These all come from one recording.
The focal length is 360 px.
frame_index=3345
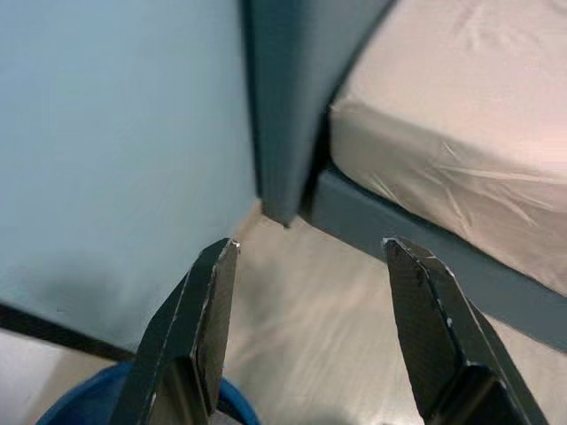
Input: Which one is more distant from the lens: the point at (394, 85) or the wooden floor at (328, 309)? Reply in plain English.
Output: It would be the wooden floor at (328, 309).
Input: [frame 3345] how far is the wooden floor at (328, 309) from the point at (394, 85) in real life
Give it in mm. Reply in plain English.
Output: Best guess: 484 mm.
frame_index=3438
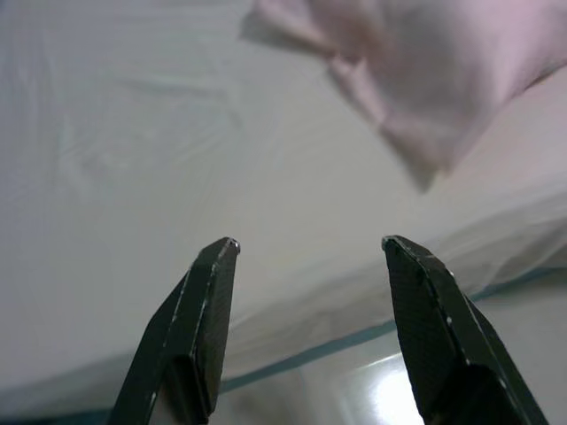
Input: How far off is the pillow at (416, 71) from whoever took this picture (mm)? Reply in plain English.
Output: I'd estimate 412 mm.
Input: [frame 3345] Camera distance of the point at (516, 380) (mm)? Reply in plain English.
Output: 64 mm, roughly.
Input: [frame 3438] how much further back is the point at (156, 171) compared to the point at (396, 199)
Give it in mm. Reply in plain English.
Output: Looks like 82 mm.
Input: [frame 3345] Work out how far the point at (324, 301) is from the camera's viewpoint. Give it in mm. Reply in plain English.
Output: Approximately 804 mm.
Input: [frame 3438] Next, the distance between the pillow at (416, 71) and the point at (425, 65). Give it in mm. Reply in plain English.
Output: They're about 14 mm apart.
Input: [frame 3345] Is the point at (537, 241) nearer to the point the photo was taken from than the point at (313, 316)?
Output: yes
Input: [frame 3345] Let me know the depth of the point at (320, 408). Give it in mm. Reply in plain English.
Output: Approximately 704 mm.
